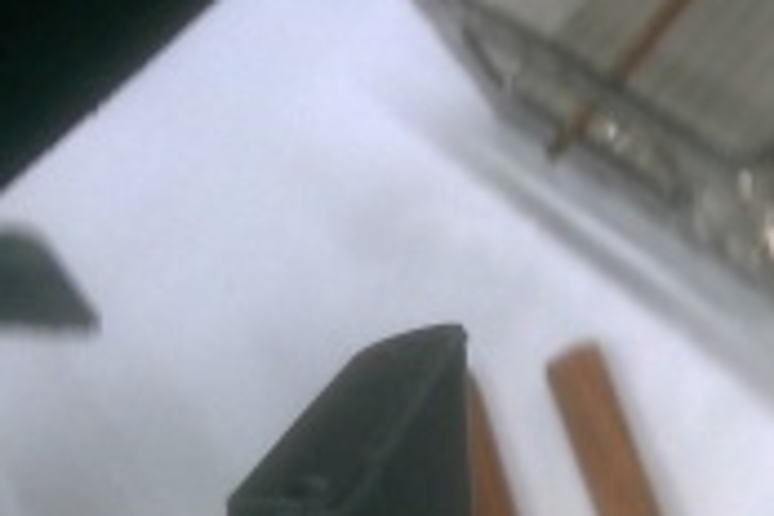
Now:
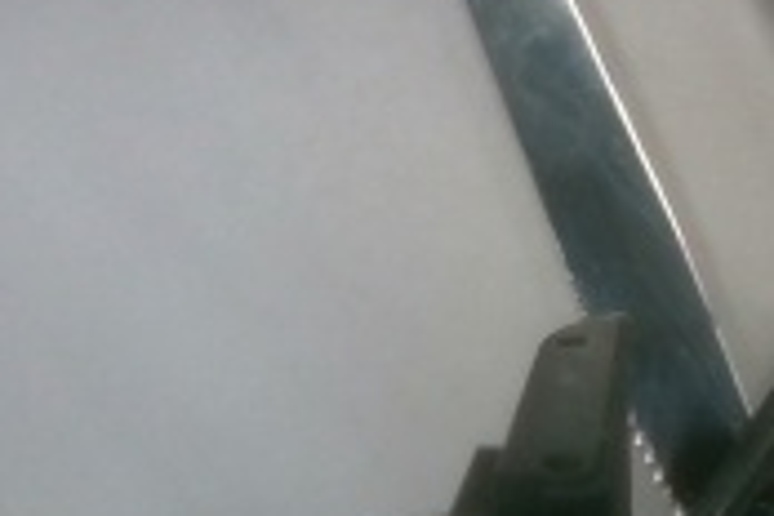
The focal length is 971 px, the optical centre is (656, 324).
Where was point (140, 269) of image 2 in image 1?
out of view
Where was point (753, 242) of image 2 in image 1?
out of view
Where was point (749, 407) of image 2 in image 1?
out of view
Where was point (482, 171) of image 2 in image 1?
out of view
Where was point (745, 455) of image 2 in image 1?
out of view
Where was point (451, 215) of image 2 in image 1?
out of view
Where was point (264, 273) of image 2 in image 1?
out of view
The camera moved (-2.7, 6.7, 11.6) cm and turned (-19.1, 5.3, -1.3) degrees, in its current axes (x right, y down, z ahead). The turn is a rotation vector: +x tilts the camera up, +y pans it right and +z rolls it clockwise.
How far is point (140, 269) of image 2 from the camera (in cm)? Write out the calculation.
In image 1: out of view, so can't triangulate
Depth ≈ 14.4 cm
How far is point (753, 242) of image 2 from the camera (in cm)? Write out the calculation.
In image 1: out of view, so can't triangulate
Depth ≈ 12.4 cm
